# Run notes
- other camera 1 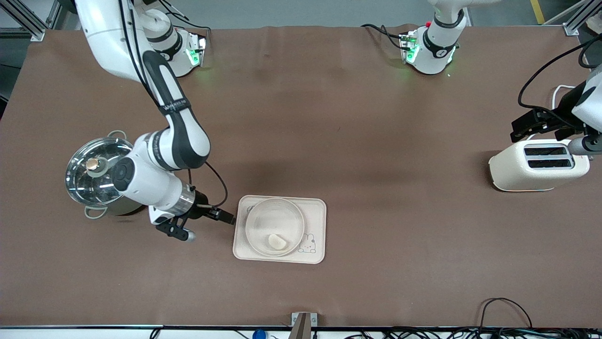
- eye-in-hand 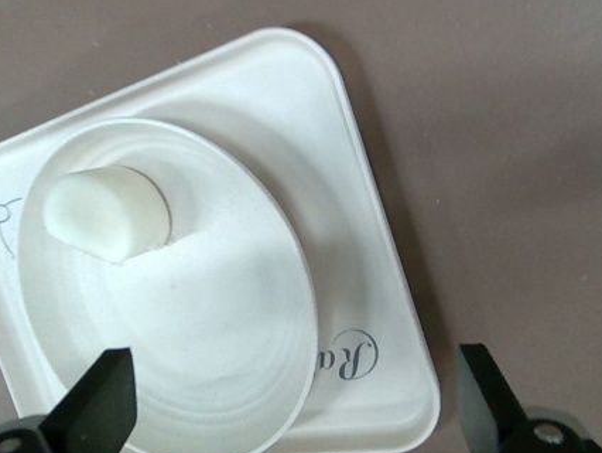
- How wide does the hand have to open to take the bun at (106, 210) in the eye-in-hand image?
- Roughly 2.5 in.
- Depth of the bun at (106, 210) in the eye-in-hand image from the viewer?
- Roughly 11.5 in.
